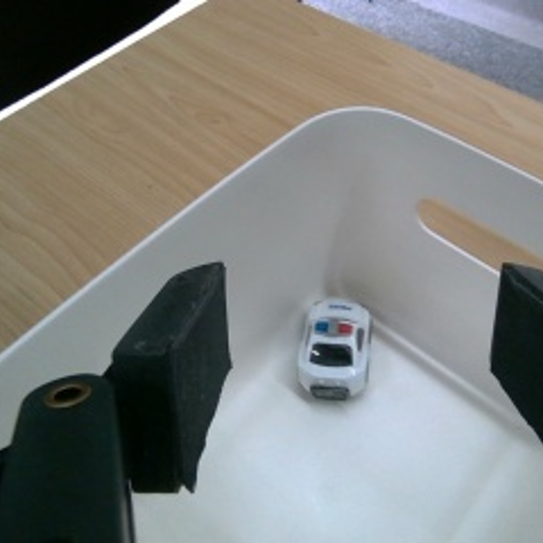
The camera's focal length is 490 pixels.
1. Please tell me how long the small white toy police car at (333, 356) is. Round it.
It measures roughly 2 inches.
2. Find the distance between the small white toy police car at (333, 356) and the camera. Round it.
Its depth is about 11 inches.
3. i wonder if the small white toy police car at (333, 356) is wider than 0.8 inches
Yep
